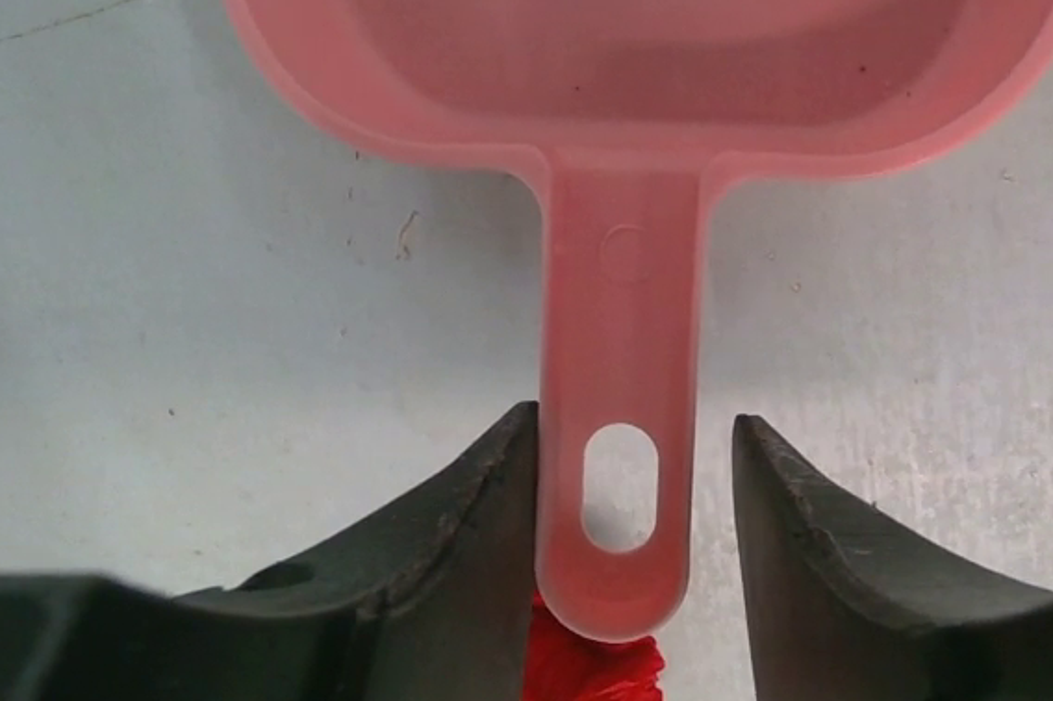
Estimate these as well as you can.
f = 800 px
### width check, the handle vs 1.1 centimetres: is it wider
Format: JSON
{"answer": true}

### Camera-to-pink dustpan range, in centimetres? Format: JSON
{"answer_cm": 15.3}

### Along whichever side is longest, how long is the handle, in centimetres? Format: JSON
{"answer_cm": 7.9}

